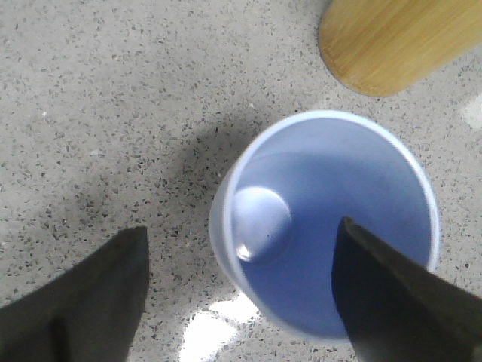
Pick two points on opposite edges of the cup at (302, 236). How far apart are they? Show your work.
Real size ~ 7.6 cm
Opposite edges: (240, 288), (408, 151)
Size in pixels = sqrt((408 - 240)**2 + (288 - 151)**2) = 217 px
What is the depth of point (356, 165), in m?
0.154
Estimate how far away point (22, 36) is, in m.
0.221
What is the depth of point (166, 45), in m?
0.237
